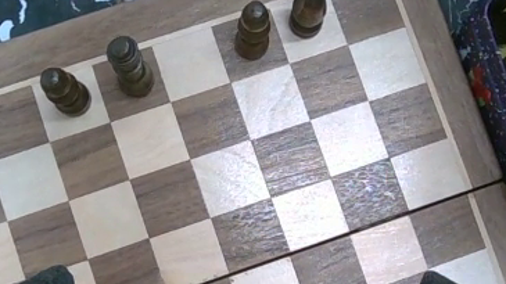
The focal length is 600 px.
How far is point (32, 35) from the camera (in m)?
0.29
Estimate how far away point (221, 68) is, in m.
0.29
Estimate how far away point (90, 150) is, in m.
0.29
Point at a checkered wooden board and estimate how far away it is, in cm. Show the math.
Position in the image: (273, 151)
Edges: (158, 37), (236, 269)
Span in pixels = √((236 - 158)² + (269 - 37)²) = 245 px
True span ≈ 12.0 cm
Distance from the camera = focal length · true span / span in pixels = 600 · 12.0 / 245 = 29.4 cm
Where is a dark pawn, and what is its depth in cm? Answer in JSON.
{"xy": [135, 75], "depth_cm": 26.5}
